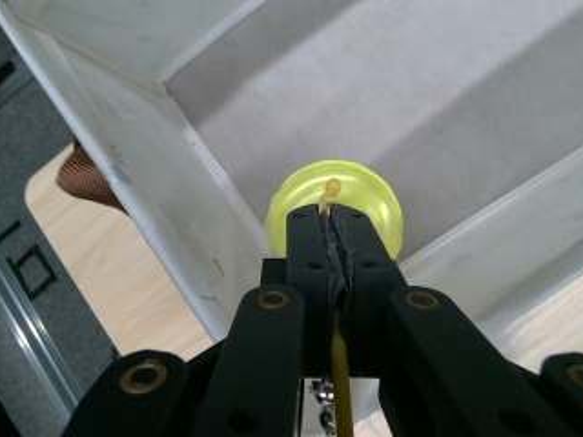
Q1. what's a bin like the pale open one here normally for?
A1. storing and carrying loose items

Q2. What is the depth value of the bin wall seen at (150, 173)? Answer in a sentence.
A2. It's 21.3 cm away.

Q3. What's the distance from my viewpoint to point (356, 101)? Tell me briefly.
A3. Roughly 34.4 cm.

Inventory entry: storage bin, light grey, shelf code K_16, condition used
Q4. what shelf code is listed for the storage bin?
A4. The shelf code is K_16.

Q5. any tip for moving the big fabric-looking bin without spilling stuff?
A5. keep it level, support the base

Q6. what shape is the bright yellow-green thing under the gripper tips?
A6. It's round, like a disc.

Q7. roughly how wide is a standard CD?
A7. about 12 cm

